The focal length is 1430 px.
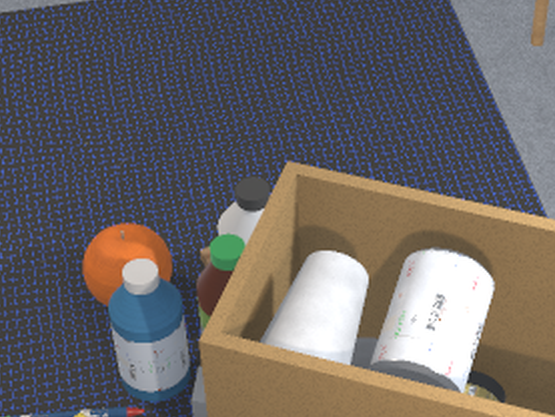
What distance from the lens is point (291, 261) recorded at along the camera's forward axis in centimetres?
120.8

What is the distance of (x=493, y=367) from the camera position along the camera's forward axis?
124.9 cm

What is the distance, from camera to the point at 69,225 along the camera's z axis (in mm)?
1437

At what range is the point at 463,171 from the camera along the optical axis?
1.473m

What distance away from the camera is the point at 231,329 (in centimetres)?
107.4

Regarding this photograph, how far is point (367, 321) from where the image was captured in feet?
4.144

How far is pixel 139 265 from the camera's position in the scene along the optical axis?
3.958 ft

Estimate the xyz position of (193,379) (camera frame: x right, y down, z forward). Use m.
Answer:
(-0.077, 0.156, 1.294)

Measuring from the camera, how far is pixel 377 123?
5.017ft

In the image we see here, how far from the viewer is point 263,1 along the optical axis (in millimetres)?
1685
